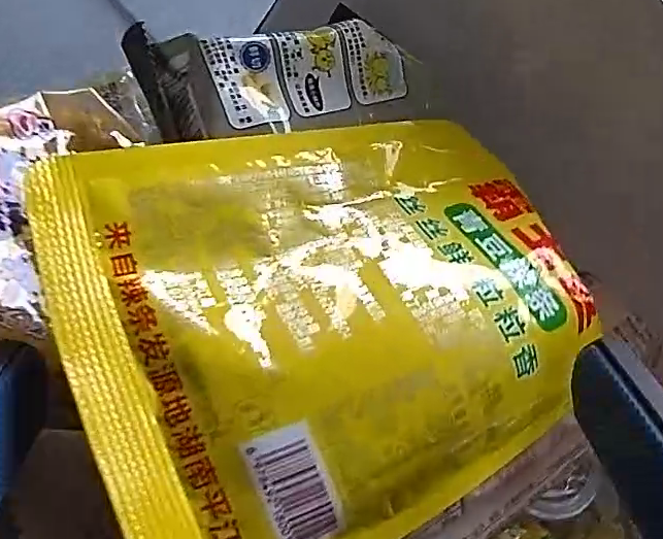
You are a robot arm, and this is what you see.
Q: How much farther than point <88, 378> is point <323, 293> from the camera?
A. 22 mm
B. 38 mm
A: A. 22 mm
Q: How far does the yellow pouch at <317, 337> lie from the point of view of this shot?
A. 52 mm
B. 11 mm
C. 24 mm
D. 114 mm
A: D. 114 mm
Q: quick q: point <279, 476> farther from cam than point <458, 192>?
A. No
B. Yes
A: A. No
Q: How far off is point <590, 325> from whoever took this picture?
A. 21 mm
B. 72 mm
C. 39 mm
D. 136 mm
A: D. 136 mm
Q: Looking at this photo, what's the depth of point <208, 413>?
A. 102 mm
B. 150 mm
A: A. 102 mm
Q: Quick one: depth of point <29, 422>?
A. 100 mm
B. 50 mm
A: A. 100 mm
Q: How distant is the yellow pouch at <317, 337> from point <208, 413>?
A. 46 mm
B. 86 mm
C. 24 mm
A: C. 24 mm
